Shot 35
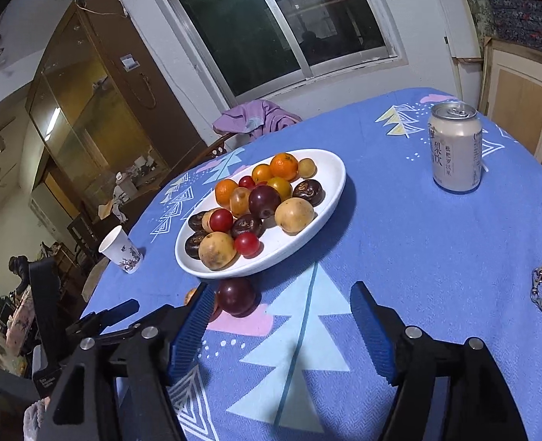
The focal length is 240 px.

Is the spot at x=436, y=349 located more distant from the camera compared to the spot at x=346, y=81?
No

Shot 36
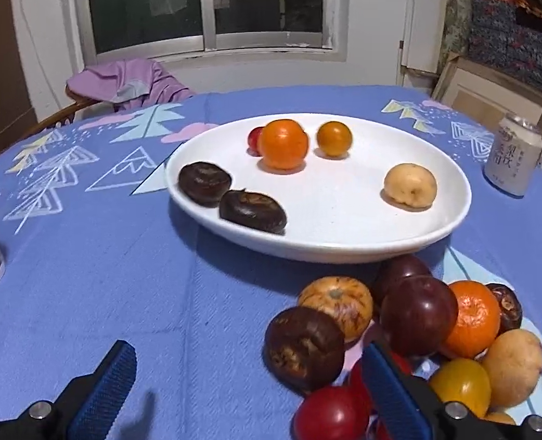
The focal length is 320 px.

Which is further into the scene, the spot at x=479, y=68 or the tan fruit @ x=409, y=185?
The spot at x=479, y=68

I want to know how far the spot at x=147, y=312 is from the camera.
Roughly 17.9 centimetres

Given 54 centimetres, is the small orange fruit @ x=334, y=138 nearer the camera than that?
Yes

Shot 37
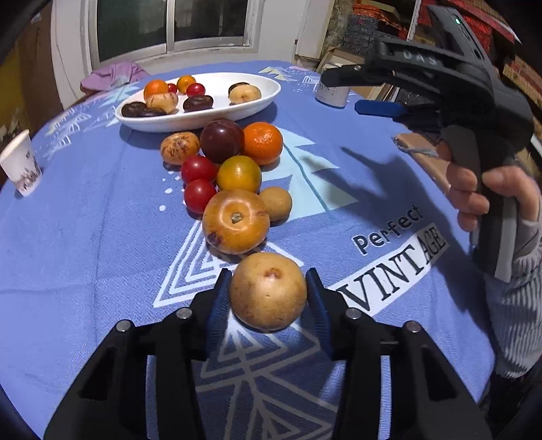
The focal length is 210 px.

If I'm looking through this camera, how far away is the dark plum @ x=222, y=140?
Roughly 16.1 centimetres

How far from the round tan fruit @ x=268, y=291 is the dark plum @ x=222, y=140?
Roughly 12.6 centimetres

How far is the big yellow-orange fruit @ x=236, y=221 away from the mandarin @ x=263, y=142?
Roughly 9.3 centimetres

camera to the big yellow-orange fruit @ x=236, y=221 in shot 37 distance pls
Roughly 12.5 centimetres

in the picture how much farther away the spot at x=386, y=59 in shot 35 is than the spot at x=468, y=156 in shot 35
Roughly 81.9 centimetres

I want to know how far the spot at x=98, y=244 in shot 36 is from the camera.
Roughly 23.0 centimetres

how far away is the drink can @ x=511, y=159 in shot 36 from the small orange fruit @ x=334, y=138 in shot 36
Roughly 21.9 centimetres

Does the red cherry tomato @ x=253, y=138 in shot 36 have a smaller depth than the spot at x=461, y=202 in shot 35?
No

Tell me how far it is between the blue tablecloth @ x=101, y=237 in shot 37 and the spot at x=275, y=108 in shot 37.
Roughly 30.5 centimetres

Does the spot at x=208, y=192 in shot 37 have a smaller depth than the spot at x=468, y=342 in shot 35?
No

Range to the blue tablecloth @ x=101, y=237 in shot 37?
Roughly 13.7 centimetres

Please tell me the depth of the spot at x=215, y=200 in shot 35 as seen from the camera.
Roughly 40.5 centimetres

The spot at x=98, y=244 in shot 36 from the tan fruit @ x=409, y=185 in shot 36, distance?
Roughly 25.0 centimetres

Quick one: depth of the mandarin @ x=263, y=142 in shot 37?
Roughly 18.1 centimetres

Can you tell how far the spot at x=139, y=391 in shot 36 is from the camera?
Roughly 13.7 centimetres

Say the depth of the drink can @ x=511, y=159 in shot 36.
Roughly 29.2 centimetres

